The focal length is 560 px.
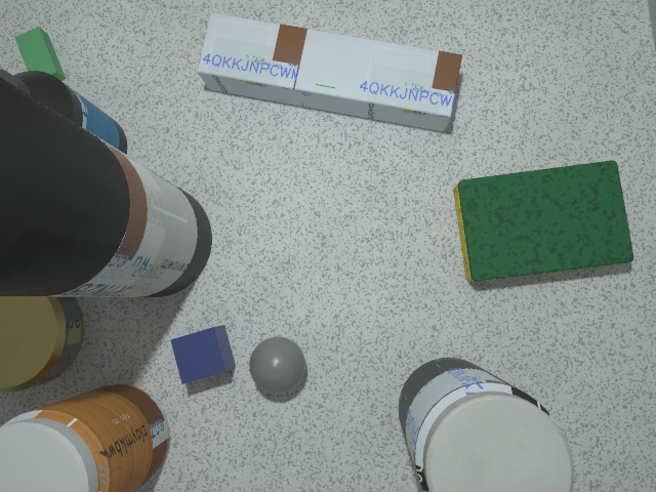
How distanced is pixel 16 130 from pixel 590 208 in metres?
0.352

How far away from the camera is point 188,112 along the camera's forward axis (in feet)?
1.444

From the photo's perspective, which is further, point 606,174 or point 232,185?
point 232,185

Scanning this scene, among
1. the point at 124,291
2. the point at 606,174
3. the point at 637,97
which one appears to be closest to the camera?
the point at 124,291

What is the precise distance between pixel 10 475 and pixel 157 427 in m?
0.108

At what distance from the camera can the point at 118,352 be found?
42.5 centimetres

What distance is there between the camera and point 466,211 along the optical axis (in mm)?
395

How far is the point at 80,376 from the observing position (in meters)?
0.425

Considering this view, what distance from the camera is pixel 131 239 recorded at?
28.4cm

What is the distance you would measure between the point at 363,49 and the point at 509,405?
0.861 feet

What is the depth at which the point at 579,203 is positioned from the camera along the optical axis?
0.391m

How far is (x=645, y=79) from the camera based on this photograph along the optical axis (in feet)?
1.387

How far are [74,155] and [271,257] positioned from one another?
214mm

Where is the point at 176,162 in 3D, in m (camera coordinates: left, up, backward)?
(0.118, 0.065, -0.437)

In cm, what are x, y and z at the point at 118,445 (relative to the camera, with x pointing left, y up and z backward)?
(12.5, -11.8, -33.2)

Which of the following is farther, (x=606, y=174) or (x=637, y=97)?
(x=637, y=97)

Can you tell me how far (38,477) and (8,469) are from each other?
0.055 ft

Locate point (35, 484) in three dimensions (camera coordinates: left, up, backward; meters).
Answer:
(0.155, -0.126, -0.295)

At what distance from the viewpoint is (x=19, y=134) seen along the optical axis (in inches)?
7.63

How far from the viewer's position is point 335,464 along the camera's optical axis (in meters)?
0.409

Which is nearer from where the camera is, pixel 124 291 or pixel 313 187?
pixel 124 291

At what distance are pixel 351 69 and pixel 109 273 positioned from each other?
8.74 inches

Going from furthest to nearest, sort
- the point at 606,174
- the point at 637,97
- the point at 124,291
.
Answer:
the point at 637,97, the point at 606,174, the point at 124,291
